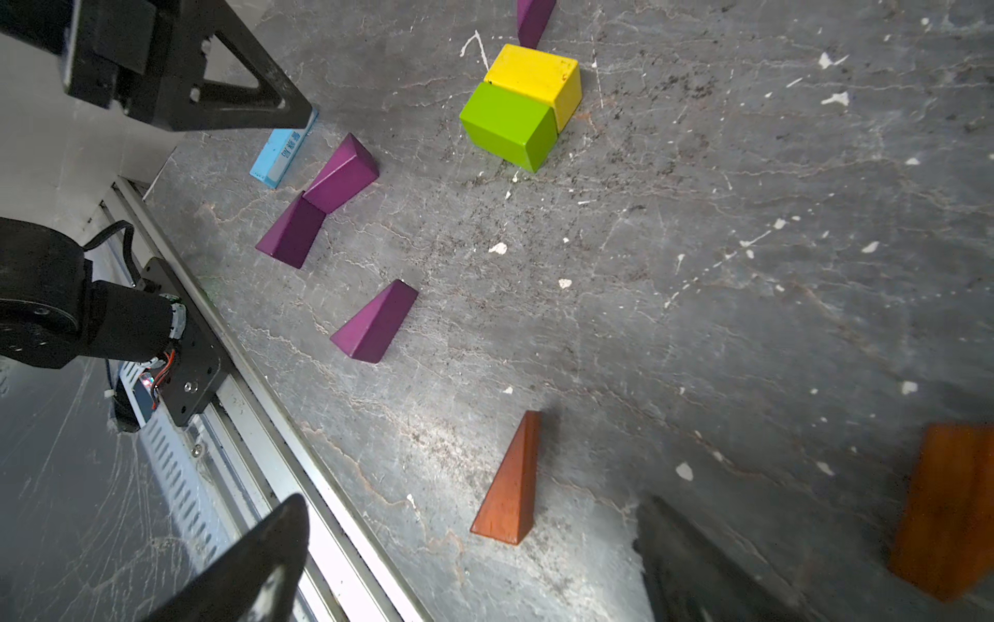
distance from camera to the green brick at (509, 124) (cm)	22.7
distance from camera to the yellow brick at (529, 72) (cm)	23.0
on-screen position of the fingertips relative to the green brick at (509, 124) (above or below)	below
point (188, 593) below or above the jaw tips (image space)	below
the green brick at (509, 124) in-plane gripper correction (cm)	1.7 to the right; 8.9 up
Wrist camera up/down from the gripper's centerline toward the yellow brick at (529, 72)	up
